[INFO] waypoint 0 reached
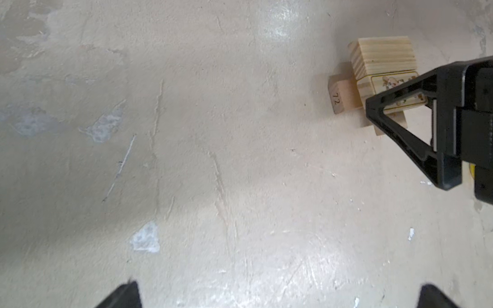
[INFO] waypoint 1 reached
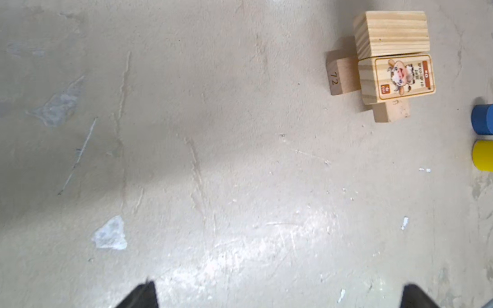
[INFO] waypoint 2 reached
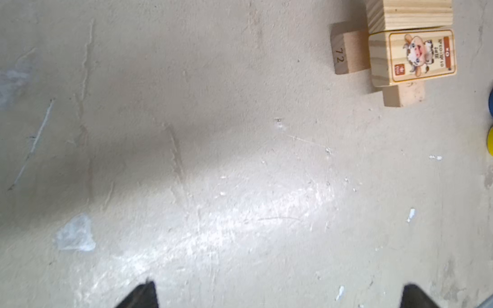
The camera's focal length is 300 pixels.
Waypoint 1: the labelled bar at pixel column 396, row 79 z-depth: 19.7 centimeters
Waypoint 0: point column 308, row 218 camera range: 24.7 centimeters
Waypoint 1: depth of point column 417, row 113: 26.5 centimeters
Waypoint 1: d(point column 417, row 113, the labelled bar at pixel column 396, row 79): 8.8 centimeters
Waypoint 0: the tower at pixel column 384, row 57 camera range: 22.9 centimeters
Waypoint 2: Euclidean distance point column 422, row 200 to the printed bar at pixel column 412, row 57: 12.8 centimeters
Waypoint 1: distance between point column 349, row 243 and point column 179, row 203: 13.5 centimeters
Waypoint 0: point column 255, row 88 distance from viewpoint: 23.8 centimeters
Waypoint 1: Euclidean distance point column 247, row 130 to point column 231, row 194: 4.1 centimeters
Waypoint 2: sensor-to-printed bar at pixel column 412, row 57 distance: 16.4 centimeters
